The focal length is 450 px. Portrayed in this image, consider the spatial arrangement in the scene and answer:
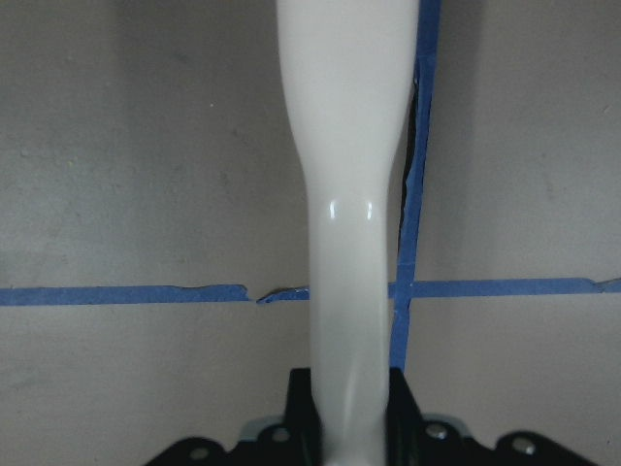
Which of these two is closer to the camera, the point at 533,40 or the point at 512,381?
the point at 533,40

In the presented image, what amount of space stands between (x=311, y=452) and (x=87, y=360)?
0.166m

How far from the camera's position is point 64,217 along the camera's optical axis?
0.215 m

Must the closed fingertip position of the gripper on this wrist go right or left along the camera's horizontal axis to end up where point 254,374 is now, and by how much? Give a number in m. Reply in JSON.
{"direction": "left", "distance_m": 0.046}

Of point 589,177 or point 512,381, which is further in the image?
point 512,381

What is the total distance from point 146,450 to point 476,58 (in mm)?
280

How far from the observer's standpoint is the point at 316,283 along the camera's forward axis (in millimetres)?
137

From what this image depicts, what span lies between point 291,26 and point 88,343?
19.7 cm

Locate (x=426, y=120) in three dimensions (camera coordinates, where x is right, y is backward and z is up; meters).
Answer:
(0.052, -0.212, 0.052)

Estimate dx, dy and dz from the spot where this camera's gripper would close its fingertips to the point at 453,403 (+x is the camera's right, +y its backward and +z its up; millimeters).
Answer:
(72, -112, -45)

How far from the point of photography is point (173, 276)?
22.9cm

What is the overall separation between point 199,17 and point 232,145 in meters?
0.055

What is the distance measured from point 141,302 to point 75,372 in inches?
2.29

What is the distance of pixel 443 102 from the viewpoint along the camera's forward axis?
210 mm

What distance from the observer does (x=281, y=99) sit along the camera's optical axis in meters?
0.204

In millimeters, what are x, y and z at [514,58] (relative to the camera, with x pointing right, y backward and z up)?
(91, -205, 79)

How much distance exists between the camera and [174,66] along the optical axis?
0.196 metres

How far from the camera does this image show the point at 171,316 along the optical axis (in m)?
0.237

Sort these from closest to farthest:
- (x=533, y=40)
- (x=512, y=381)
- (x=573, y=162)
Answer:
(x=533, y=40)
(x=573, y=162)
(x=512, y=381)

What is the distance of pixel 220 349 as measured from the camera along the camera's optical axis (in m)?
0.246

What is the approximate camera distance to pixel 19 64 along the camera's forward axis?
0.625ft

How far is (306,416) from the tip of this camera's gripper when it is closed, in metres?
0.037

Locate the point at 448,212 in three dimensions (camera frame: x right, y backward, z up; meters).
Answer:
(0.068, -0.229, 0.009)

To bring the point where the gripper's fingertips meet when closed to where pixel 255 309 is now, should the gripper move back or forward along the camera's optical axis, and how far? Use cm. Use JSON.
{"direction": "forward", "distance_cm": 8.0}

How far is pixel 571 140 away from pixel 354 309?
0.158 m

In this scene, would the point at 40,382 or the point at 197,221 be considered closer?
the point at 197,221

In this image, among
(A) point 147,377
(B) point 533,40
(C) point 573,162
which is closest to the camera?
(B) point 533,40
